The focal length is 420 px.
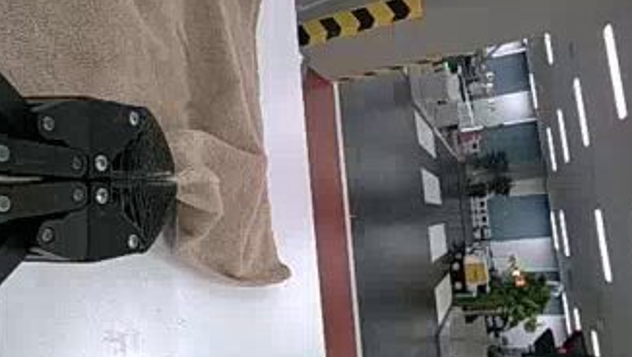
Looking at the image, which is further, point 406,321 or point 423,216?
point 423,216

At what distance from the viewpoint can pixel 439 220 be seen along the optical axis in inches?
304.01

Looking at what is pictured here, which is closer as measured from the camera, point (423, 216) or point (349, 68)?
point (349, 68)

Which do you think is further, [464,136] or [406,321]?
[464,136]

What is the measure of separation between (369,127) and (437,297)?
365.1 cm

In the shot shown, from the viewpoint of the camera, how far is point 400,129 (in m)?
5.48

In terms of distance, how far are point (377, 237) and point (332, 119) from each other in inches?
51.13

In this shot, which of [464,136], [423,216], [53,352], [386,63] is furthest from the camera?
[464,136]

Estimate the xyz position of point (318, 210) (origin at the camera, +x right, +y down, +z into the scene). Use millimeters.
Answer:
(18, 200, 2647)

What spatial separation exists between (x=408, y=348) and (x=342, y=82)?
9.361 feet

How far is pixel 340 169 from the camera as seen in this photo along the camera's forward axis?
3.11 meters

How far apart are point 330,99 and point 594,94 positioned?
569.8 cm

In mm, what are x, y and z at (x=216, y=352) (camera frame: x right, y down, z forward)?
(-83, 144, 349)

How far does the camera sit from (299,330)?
0.49m

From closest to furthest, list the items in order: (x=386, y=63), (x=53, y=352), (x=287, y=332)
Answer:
(x=53, y=352)
(x=287, y=332)
(x=386, y=63)

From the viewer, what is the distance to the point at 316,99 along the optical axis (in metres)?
2.86

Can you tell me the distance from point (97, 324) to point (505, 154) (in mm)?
13566

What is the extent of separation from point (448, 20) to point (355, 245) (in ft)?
5.70

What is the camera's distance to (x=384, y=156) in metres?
4.51

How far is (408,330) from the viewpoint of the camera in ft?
14.84

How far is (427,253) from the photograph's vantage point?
6.28 m

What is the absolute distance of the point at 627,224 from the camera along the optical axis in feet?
19.19

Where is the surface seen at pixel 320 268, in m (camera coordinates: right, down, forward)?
(0.029, 0.546, 2.553)
